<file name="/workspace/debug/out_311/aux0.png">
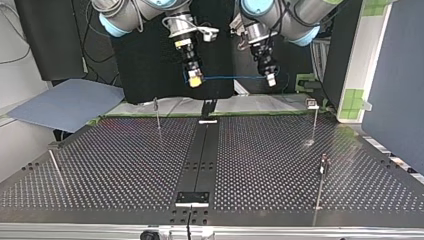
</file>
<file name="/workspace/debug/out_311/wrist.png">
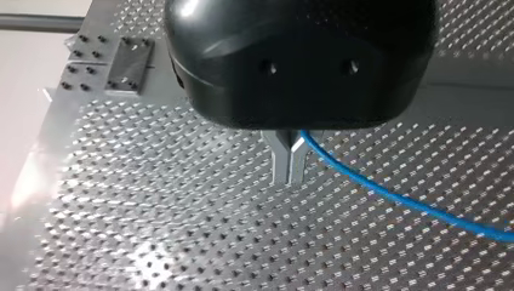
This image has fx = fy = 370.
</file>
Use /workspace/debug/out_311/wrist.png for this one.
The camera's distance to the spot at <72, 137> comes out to 0.499 m.
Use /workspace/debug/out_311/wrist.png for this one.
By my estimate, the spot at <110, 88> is 0.526 m from the camera.
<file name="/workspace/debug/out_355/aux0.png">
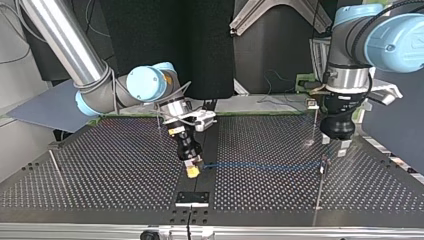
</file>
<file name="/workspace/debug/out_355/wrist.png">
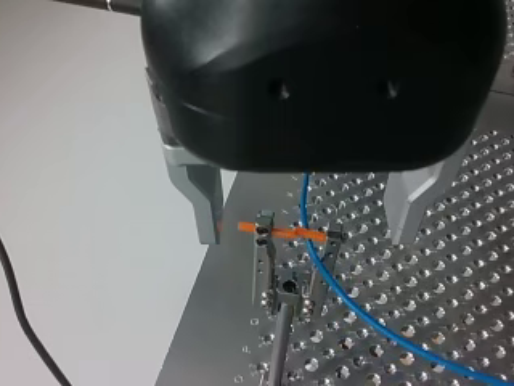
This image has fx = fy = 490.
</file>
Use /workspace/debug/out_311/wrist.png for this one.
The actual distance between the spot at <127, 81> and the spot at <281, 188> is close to 0.272 m.
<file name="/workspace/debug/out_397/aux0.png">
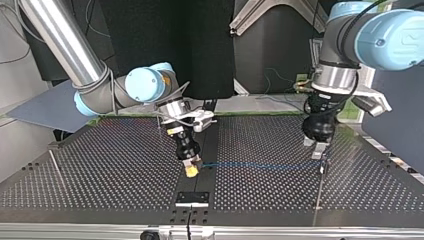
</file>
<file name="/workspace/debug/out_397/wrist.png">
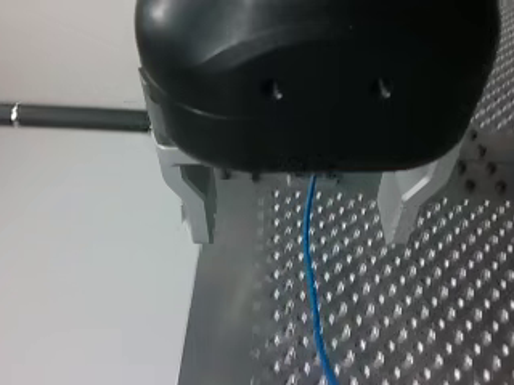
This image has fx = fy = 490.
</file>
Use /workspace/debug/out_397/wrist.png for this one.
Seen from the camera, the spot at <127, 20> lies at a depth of 1.643 m.
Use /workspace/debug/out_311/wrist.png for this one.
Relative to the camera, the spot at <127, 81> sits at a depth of 0.529 m.
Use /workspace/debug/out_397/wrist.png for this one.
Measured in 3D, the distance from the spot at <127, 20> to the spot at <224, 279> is 1.472 m.
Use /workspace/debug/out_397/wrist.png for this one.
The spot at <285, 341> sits 0.337 m from the camera.
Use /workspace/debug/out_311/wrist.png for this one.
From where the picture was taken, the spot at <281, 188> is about 0.453 m away.
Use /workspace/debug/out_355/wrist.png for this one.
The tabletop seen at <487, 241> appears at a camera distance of 0.381 m.
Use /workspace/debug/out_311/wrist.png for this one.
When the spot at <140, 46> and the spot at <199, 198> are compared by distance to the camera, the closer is the spot at <199, 198>.
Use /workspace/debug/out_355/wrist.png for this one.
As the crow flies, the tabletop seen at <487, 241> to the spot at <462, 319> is 0.076 m.
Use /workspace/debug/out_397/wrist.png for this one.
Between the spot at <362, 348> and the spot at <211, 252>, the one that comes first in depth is the spot at <362, 348>.
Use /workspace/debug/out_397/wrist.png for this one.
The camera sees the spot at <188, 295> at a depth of 0.388 m.
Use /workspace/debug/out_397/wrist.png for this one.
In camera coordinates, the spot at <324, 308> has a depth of 0.359 m.
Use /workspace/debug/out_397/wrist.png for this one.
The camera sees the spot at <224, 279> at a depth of 0.379 m.
